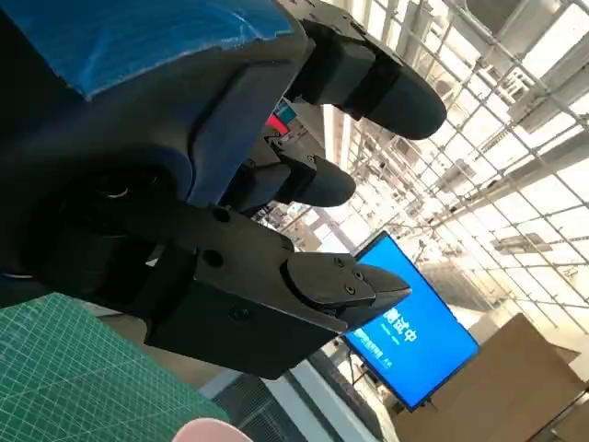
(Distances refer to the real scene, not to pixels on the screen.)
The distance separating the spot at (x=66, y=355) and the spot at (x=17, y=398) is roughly 0.076 meters.
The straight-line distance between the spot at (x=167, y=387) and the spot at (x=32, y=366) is 0.195 meters.
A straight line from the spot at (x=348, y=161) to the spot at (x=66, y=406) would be 4.941 meters long.
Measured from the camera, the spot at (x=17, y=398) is 0.286 meters away.
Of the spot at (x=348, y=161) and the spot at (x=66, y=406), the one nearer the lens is the spot at (x=66, y=406).
